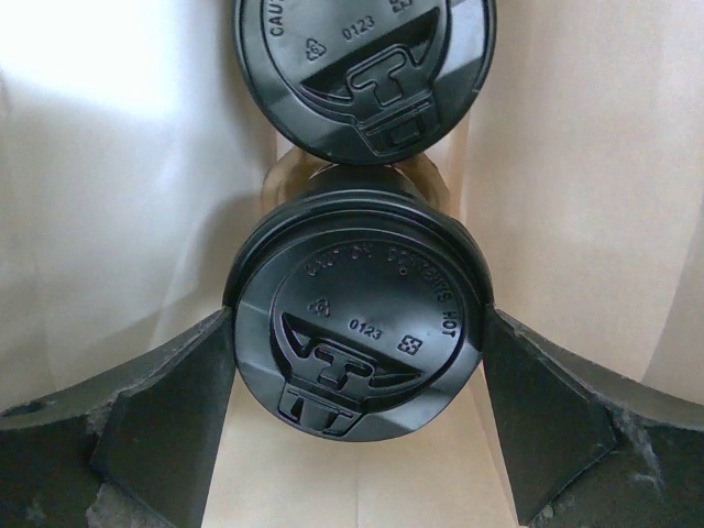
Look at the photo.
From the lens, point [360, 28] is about 0.13 m away.
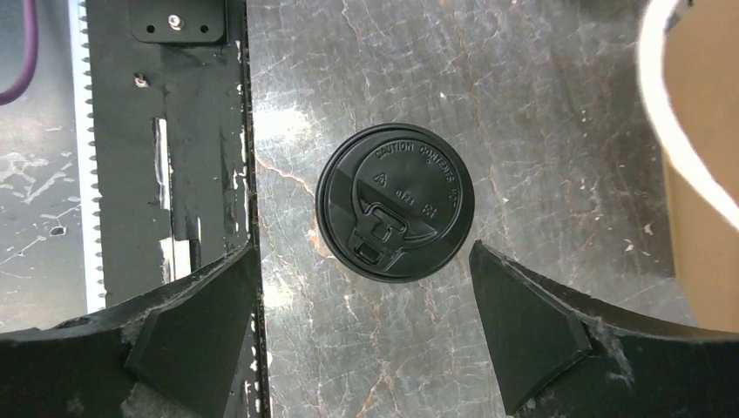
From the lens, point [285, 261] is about 0.31 m away.
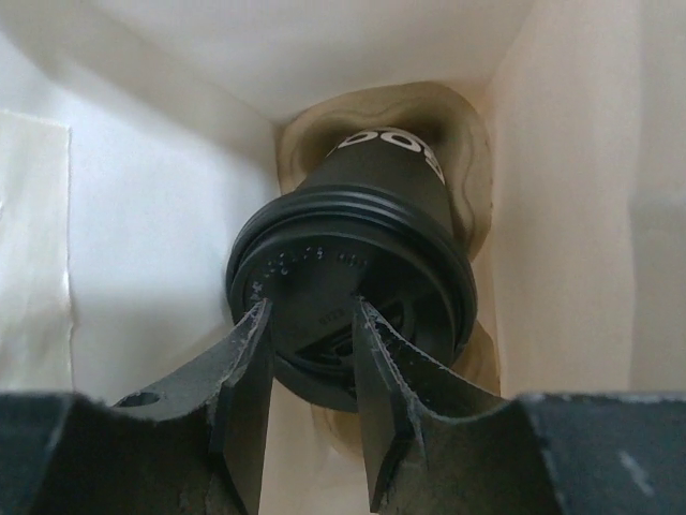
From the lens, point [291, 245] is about 0.14 m away.
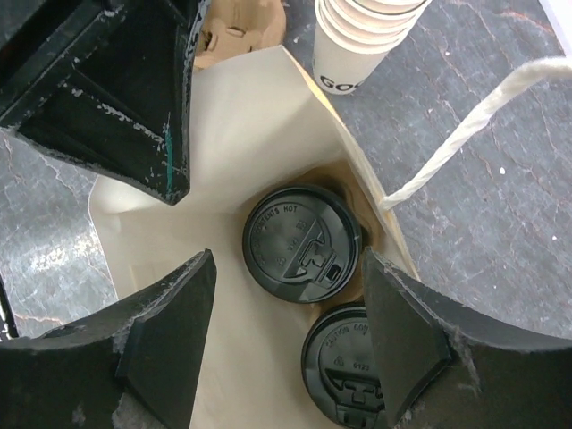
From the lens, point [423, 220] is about 0.43 m away.
